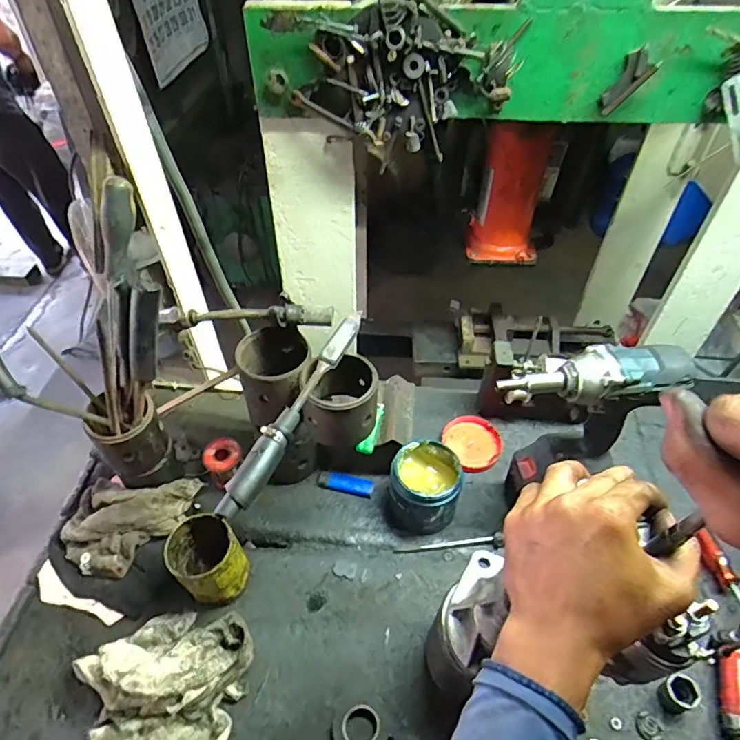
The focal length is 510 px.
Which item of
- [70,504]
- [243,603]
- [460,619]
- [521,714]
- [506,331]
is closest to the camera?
[521,714]

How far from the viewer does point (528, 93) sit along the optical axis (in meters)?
0.657

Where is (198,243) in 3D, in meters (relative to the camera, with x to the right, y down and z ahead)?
(-0.225, -0.166, 0.673)

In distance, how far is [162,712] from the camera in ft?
1.759

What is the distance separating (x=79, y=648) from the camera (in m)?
0.615

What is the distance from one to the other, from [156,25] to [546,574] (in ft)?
8.625

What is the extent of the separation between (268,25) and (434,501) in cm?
60.4

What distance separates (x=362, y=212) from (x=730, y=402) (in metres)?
0.998

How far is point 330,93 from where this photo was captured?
25.21 inches

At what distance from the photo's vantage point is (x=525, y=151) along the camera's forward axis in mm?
840

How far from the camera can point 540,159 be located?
0.881 m

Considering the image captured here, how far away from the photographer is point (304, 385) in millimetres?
584

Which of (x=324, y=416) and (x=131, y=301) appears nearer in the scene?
(x=131, y=301)

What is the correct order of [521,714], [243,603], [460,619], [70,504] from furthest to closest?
[70,504], [243,603], [460,619], [521,714]

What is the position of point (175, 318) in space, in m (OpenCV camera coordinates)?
(-0.248, -0.065, 0.652)

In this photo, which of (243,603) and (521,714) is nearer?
(521,714)

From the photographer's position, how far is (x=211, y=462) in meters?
0.718

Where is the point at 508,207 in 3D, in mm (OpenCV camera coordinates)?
(251, -294, 926)

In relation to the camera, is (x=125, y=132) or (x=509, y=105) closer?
(x=125, y=132)

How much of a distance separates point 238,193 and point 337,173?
4.960ft

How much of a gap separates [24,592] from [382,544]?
1.507ft

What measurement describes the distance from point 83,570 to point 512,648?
581mm

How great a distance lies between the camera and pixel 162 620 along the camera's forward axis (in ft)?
1.989
